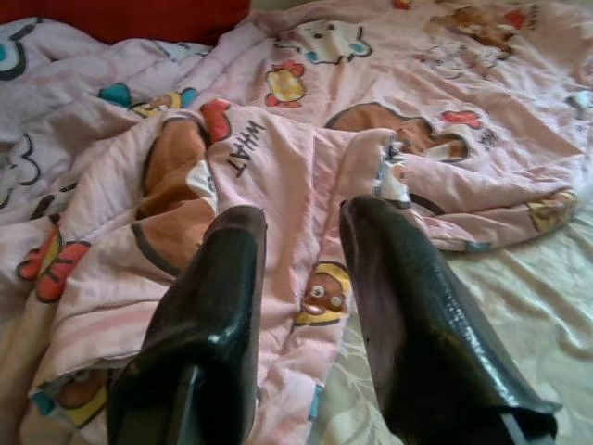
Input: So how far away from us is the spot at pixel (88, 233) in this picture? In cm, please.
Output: 34.6
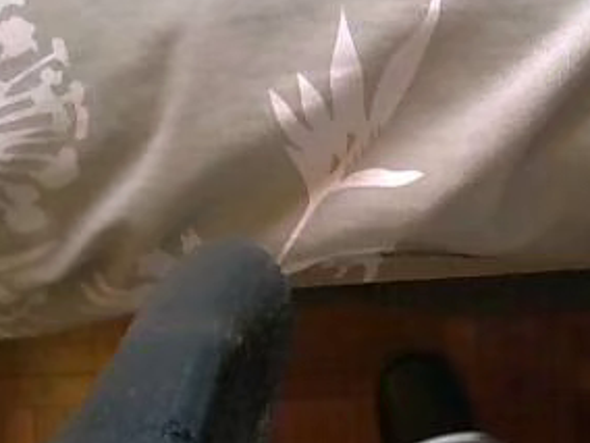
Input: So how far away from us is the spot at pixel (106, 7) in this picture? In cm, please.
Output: 25.0
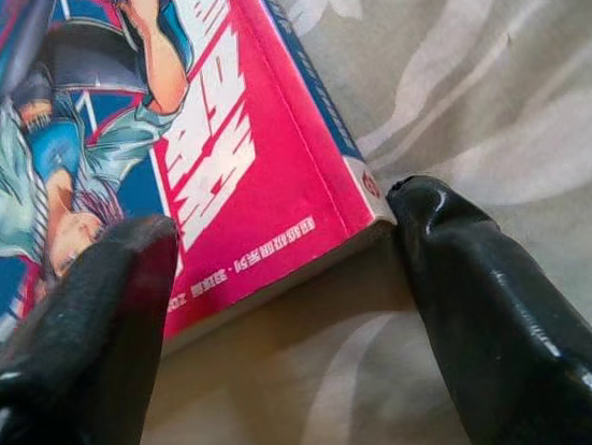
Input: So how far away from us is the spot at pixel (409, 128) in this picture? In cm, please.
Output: 9.9
